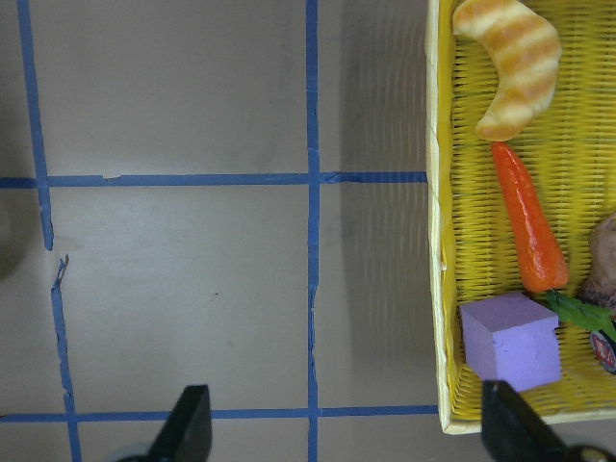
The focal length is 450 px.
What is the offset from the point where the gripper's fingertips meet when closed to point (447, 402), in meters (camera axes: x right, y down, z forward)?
(0.101, 0.083, 0.208)

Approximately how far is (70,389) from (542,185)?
49.2 cm

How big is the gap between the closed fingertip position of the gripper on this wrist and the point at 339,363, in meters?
0.29

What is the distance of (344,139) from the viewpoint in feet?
1.30

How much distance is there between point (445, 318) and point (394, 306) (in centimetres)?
7.4

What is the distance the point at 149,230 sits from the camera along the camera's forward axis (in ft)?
1.35

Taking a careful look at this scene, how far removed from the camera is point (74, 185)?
15.81 inches

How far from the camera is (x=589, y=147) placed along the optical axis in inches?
15.59

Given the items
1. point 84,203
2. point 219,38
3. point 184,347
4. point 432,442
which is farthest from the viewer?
point 432,442

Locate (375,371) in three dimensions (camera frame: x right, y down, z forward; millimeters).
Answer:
(66, 138, 447)

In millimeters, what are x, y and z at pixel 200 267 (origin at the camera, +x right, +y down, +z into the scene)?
(-102, 32, 420)

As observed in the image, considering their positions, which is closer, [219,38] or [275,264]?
[219,38]

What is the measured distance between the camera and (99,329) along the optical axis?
0.43m

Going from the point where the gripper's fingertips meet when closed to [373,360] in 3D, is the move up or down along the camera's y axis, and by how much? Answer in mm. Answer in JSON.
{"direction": "down", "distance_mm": 69}

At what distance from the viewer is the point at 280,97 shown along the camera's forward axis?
0.39 meters

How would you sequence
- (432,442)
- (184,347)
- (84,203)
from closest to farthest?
1. (84,203)
2. (184,347)
3. (432,442)

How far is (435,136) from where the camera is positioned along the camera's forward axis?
332 mm

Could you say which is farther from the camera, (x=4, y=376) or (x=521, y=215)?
(x=4, y=376)

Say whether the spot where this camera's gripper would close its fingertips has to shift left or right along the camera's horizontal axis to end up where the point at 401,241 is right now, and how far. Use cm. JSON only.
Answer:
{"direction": "right", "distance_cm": 7.4}

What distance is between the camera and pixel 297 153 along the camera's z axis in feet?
1.31

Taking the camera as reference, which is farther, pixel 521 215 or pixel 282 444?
pixel 282 444

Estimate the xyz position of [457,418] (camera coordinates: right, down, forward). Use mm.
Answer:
(125, 156, 376)

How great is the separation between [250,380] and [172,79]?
29.2cm

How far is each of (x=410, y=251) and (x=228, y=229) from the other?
0.17m

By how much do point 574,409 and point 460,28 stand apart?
1.094 ft

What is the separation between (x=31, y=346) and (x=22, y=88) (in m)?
0.24

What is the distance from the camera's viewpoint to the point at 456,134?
39.0 centimetres
